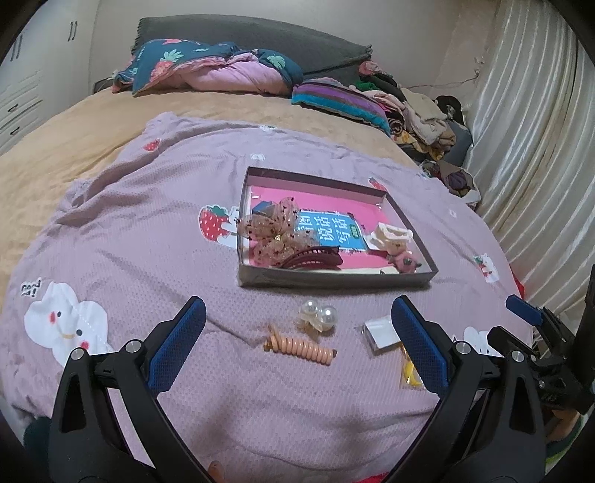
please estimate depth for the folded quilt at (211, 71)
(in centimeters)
92.2 centimeters, roughly.
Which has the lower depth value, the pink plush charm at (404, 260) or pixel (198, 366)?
It looks like pixel (198, 366) is nearer.
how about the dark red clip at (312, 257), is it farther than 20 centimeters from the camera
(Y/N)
Y
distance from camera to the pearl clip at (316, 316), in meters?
About 0.235 meters from the camera.
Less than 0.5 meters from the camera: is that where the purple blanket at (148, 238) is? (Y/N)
Y
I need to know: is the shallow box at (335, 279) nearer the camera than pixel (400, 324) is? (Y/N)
N
